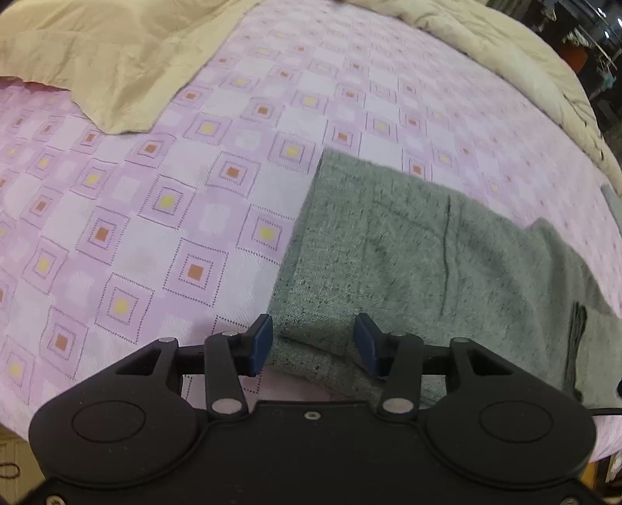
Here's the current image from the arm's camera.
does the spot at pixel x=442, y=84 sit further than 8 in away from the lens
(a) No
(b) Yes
b
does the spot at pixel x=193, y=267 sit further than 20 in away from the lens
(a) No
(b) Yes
a
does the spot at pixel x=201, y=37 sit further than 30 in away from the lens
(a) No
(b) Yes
a
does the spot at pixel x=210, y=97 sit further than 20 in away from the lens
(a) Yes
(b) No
b
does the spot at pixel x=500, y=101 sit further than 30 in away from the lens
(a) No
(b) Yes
a
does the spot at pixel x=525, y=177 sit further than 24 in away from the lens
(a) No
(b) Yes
a
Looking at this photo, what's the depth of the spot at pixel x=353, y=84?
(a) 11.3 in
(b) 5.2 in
a
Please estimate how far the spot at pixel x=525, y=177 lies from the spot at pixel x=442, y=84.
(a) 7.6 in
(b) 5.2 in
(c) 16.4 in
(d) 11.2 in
a
